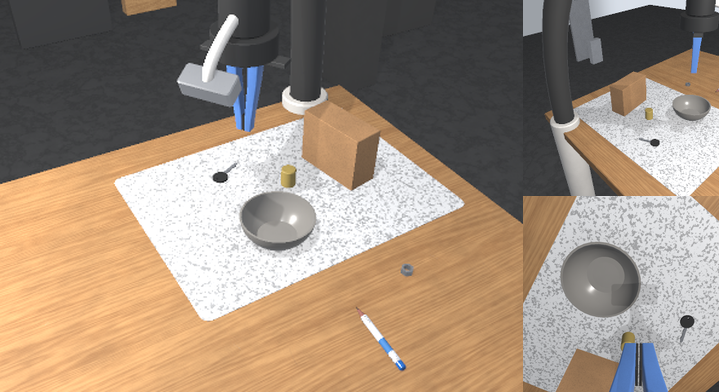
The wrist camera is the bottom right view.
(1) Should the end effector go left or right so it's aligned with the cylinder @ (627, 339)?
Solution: left
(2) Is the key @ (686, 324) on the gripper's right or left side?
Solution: right
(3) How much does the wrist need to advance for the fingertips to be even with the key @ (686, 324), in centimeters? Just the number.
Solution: 17.2
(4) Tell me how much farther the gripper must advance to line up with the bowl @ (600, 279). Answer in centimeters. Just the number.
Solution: 17.1
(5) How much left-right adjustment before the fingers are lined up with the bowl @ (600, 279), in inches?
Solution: 2.5 to the left
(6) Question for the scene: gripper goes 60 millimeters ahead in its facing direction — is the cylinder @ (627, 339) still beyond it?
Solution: Yes.
